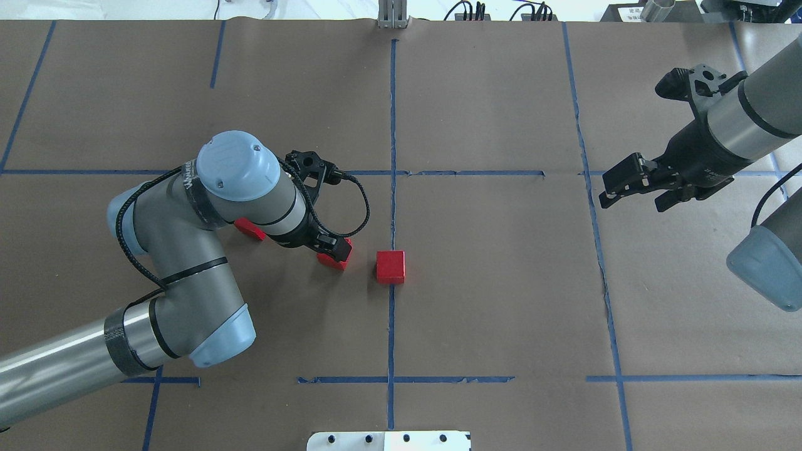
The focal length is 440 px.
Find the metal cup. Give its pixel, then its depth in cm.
(653, 10), 107.8 cm
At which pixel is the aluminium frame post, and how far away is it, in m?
(391, 14), 0.990 m
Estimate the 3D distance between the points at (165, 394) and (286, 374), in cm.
20.1
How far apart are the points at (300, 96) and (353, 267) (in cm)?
40.9
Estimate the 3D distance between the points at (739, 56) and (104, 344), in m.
1.330
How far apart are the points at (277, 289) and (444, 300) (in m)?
0.310
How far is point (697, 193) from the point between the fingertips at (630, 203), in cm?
8.0
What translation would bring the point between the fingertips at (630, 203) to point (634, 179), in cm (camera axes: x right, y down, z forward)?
-4.1, -2.6, -8.9
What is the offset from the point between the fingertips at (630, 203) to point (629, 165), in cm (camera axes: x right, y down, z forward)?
-4.9, -4.2, -9.2
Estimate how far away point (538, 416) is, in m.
0.737
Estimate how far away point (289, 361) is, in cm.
76.6
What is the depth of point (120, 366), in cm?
47.0
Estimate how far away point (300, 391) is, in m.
0.748
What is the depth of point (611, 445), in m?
0.722
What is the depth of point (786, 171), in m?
0.905
